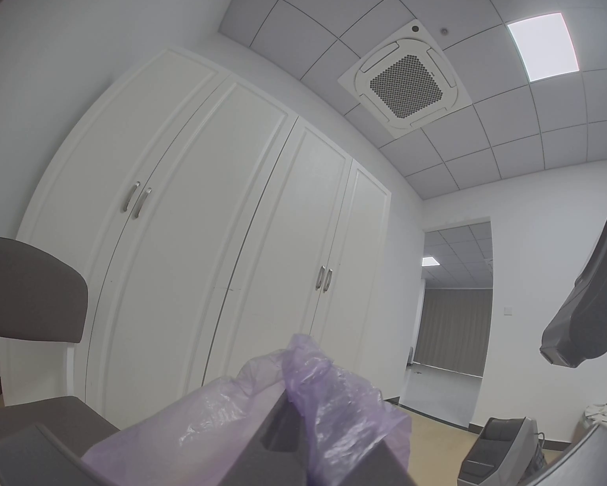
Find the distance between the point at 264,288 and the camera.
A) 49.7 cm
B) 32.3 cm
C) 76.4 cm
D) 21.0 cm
C)
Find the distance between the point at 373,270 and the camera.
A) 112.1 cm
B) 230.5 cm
A)
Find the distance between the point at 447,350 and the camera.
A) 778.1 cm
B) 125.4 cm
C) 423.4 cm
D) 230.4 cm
C)
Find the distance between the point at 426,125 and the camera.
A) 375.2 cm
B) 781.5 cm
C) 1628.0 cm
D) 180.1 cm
D)
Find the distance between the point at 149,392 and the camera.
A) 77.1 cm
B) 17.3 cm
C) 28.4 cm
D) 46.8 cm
D)
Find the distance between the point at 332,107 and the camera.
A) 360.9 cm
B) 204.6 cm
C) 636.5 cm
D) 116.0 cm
B)
